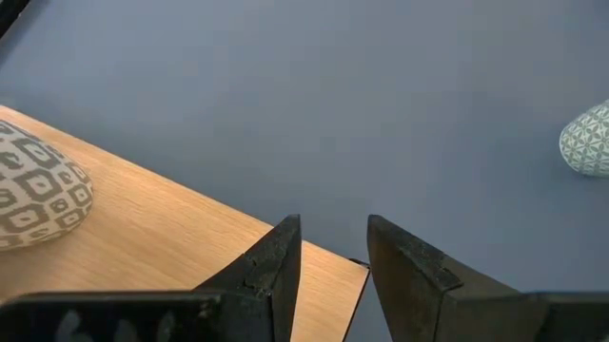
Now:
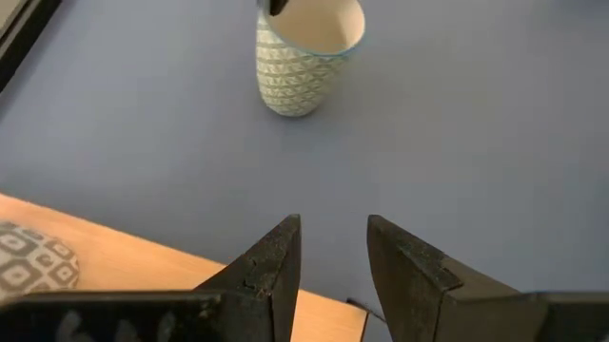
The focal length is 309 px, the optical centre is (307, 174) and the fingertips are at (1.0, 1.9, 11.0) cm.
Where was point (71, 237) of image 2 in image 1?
[87, 164]
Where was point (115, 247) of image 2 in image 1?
[129, 178]
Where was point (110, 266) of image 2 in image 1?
[124, 196]
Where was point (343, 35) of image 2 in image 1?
out of view
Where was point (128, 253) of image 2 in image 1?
[142, 185]
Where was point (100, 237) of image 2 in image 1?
[114, 167]
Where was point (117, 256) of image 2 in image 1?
[131, 188]
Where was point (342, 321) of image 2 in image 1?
[344, 276]
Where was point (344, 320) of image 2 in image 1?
[346, 275]
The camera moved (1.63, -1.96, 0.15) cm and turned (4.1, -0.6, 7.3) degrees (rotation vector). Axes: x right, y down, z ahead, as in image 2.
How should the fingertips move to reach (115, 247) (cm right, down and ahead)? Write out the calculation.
In image 1: (129, 178)
Lens distortion: small
Without the rotation = (129, 178) rotated by (-4.1, 0.6, -7.3) degrees = (136, 222)
Parallax in y = 222 − 247 = -25 px
Pixels from centre = 222 − 174 = 48 px
Depth = (focal length × move down − pixels from centre × move ahead) ÷ parallax = (309 × (-1.96) − 48 × 0.15) ÷ (-25) = (-605.64 − 7.2) ÷ (-25) = -612.84 ÷ (-25) = 24.5 cm
Right of the camera ≈ -15.4 cm
Down from the camera ≈ 5.9 cm
From the fingertips = (right, down, depth) − fingertips = (-15.4, 5.9, 24.5) − (1.0, 1.9, 11.0) = (-16.4, 4.0, 13.5) cm
Between the fingers? no
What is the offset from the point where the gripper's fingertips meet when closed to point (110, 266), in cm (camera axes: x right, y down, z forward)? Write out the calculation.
In image 1: (124, 196)
Lens distortion: small
Without the rotation = (124, 196) rotated by (-4.1, 0.6, -7.3) degrees = (132, 241)
Parallax in y = 241 − 266 = -25 px
Pixels from centre = 241 − 174 = 67 px
Depth = (focal length × move down − pixels from centre × move ahead) ÷ parallax = (309 × (-1.96) − 67 × 0.15) ÷ (-25) = (-605.64 − 10.05) ÷ (-25) = -615.69 ÷ (-25) = 24.6 cm
Right of the camera ≈ -15.8 cm
Down from the camera ≈ 7.5 cm
From the fingertips = (right, down, depth) − fingertips = (-15.8, 7.5, 24.6) − (1.0, 1.9, 11.0) = (-16.8, 5.6, 13.6) cm
Between the fingers? no
